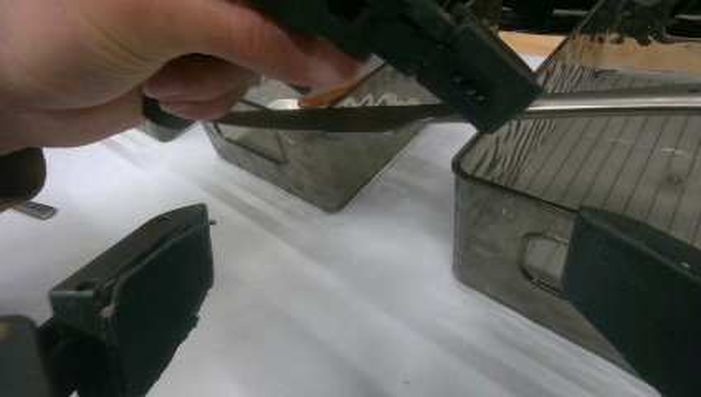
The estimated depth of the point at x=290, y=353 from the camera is 7in.
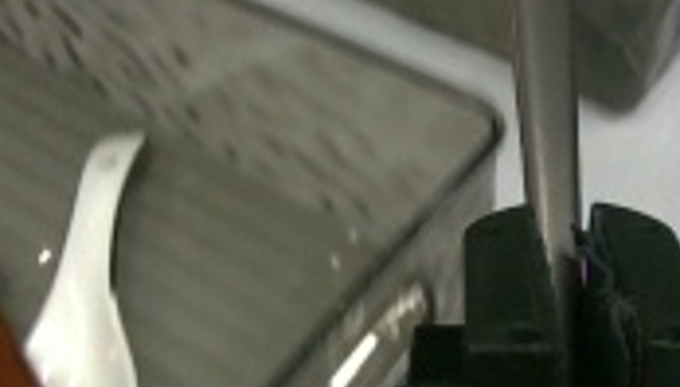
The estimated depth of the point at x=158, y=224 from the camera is 11in.
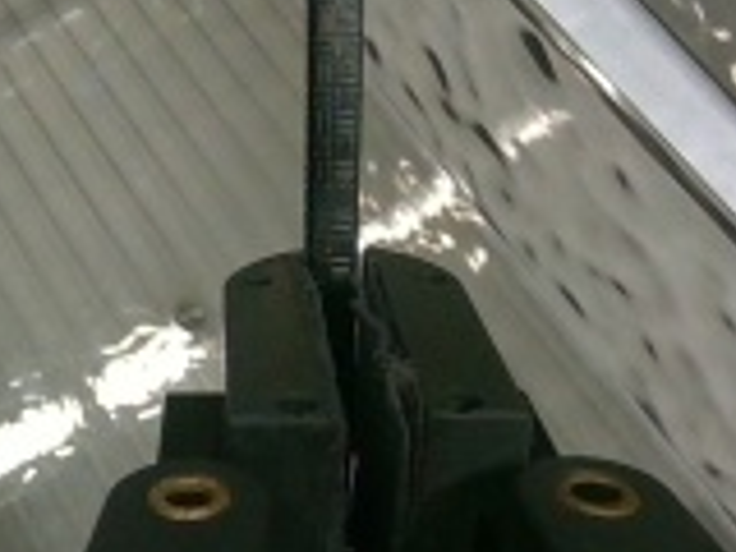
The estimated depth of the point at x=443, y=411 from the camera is 3in.
